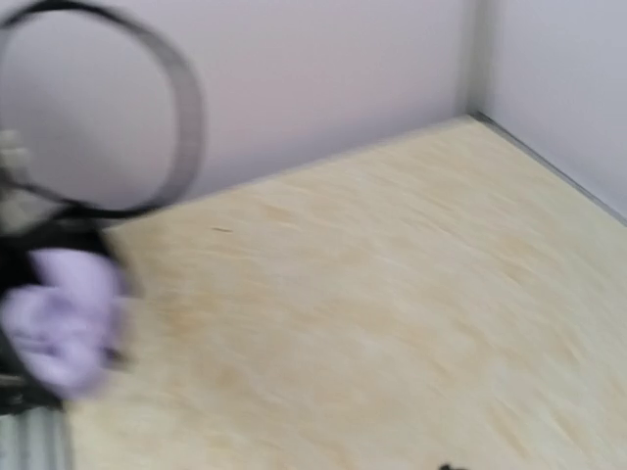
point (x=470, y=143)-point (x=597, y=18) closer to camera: point (x=597, y=18)
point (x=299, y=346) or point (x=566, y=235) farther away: point (x=566, y=235)
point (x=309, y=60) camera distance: 28in
